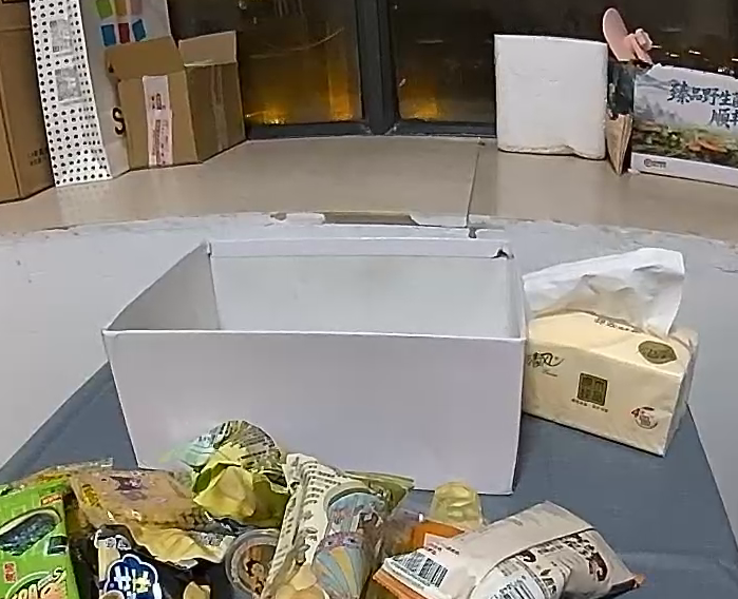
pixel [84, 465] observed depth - 0.450 m
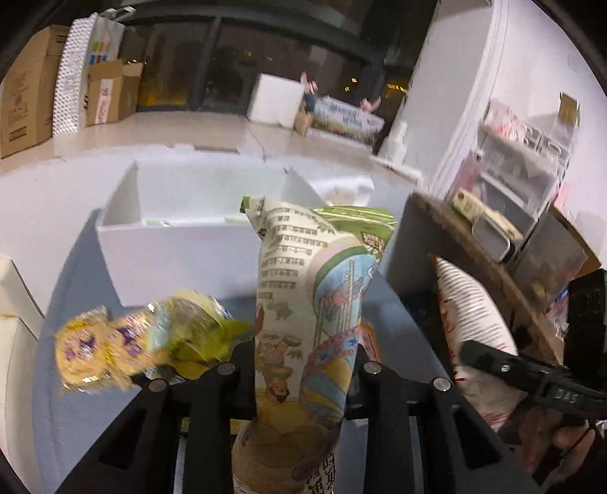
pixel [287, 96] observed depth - 0.653 m
